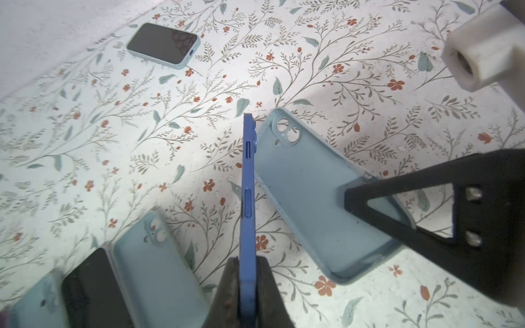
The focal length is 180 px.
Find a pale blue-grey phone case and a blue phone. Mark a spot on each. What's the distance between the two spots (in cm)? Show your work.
Pale blue-grey phone case: pixel (165, 293), depth ≈ 21.2 cm
Blue phone: pixel (247, 254), depth ≈ 8.2 cm
Difference across the image ≈ 13.9 cm
Depth difference = 21.2 - 8.2 = 13.0 cm
Total distance = sqrt(difference across the image^2 + depth difference^2) = sqrt(13.9^2 + 13.0^2) = 19.0 cm
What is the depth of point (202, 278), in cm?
21.1
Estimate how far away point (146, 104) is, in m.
0.323
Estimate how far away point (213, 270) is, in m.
0.212
